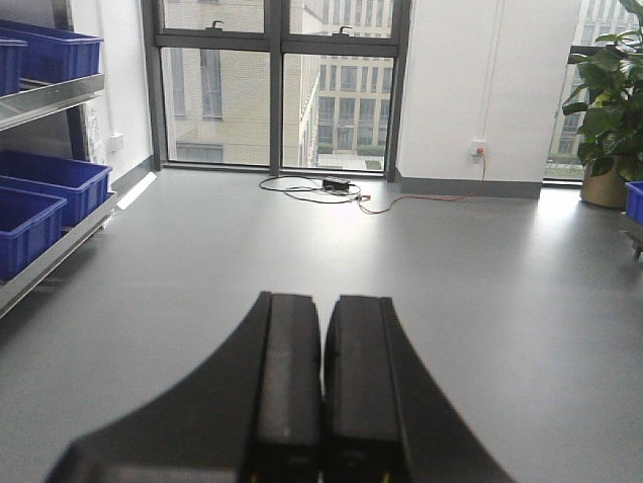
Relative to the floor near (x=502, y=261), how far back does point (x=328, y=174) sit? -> 1.19 m
